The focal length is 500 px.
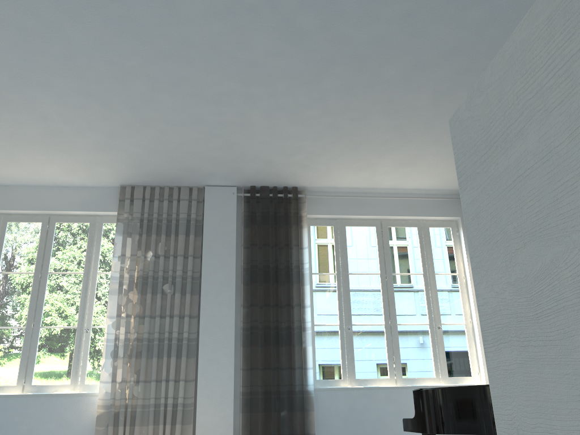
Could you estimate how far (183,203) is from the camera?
19.3ft

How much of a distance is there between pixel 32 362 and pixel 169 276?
5.42 ft

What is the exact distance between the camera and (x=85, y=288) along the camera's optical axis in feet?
18.4

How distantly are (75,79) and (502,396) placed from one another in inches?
168

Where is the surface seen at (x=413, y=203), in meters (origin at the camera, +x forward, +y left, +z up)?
(6.29, -1.54, 0.25)

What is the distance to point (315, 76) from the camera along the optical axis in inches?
160

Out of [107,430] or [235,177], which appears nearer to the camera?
[107,430]

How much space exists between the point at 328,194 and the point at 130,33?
325cm

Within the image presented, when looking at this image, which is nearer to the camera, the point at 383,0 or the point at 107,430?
the point at 383,0

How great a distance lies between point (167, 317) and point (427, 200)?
3.44 m

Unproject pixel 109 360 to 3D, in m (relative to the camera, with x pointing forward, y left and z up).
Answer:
(5.22, 1.88, -1.42)

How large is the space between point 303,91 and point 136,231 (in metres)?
2.65

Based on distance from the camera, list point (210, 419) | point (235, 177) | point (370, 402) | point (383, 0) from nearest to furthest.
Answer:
point (383, 0) < point (210, 419) < point (370, 402) < point (235, 177)

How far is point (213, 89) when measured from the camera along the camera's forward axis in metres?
4.20

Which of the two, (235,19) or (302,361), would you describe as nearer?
(235,19)

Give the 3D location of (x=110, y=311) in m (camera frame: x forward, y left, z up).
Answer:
(5.40, 1.93, -0.94)

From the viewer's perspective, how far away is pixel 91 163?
17.7 feet

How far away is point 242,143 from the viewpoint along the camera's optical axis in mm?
5065

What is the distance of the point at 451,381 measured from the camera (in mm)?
5667

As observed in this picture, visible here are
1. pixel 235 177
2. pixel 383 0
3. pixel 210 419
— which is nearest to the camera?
pixel 383 0

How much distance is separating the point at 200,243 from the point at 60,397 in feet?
6.98

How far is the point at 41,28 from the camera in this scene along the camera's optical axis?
350cm

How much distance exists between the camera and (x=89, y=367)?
17.5 feet
